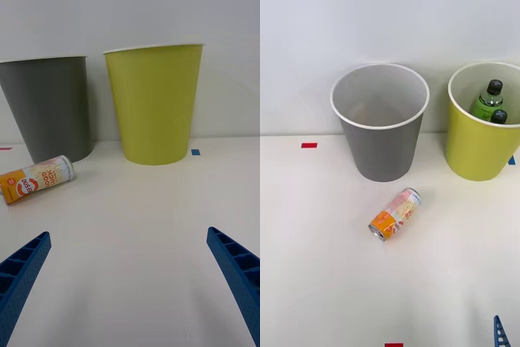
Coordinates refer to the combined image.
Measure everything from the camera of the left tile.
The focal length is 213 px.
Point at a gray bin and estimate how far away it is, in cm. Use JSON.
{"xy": [49, 105], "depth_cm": 43.6}
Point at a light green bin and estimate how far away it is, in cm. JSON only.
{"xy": [154, 103], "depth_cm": 40.0}
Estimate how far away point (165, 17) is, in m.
0.471
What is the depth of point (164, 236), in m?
0.280
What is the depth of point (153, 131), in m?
0.429
